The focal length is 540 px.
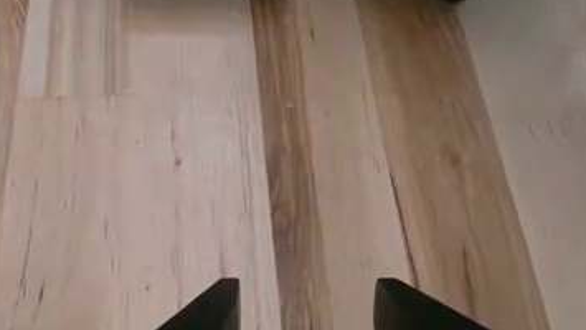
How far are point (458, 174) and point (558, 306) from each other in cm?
5.5

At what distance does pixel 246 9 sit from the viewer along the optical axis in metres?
0.223

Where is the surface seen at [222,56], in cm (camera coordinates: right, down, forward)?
(-2.8, -4.1, 21.0)

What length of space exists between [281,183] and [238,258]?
31mm

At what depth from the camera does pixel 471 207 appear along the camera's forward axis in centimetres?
19.2

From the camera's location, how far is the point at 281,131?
0.647ft

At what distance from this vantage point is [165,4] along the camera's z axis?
219 millimetres

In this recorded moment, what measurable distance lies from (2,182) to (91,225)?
1.35 inches

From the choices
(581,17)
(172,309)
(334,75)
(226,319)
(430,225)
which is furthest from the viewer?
(581,17)

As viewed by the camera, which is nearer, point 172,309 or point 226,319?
point 226,319

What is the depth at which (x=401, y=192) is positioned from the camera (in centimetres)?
19.1

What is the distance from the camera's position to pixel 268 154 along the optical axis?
0.192m

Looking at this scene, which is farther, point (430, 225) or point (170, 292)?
point (430, 225)

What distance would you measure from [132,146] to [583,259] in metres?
0.161

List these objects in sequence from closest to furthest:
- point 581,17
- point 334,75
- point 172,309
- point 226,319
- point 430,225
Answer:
point 226,319
point 172,309
point 430,225
point 334,75
point 581,17

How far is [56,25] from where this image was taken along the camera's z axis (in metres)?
0.208

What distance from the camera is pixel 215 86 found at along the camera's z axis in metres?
0.203

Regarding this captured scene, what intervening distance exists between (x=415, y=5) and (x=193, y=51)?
0.096 m

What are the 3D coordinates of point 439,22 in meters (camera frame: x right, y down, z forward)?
(0.061, -0.059, 0.233)

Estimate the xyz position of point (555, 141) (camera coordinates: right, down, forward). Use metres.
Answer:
(0.100, -0.009, 0.211)

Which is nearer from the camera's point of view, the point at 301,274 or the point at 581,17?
the point at 301,274

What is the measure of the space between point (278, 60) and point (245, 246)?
7.8cm

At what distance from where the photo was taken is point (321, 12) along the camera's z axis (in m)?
0.227
